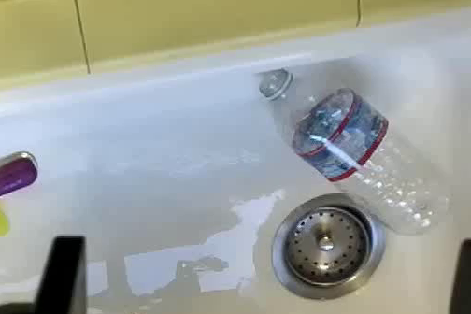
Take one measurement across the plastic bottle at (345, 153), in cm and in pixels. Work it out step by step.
Actual size ≈ 6.9 cm
Endpoints: (327, 177), (379, 113)
Size in pixels = √((379 - 327)² + (177 - 113)²) = 82 px
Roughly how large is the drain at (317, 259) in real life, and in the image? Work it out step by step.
Actual size ≈ 10.2 cm
Endpoints: (292, 292), (358, 208)
Size in pixels = √((358 - 292)² + (292 - 208)²) = 107 px
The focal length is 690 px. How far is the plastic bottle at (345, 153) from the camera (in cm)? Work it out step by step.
Depth = focal length · actual size / size in pixels = 690 · 6.9 / 82 = 58.1 cm
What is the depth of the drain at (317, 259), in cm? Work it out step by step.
Depth = focal length · actual size / size in pixels = 690 · 10.2 / 107 = 65.8 cm
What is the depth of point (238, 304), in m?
0.664
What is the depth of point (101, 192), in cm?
60.3
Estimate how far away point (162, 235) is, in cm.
62.6
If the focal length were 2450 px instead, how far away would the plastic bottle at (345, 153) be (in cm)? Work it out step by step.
Depth = focal length · actual size / size in pixels = 2450 · 6.9 / 82 = 206.2 cm
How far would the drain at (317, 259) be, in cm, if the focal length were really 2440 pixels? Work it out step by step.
Depth = focal length · actual size / size in pixels = 2440 · 10.2 / 107 = 232.6 cm
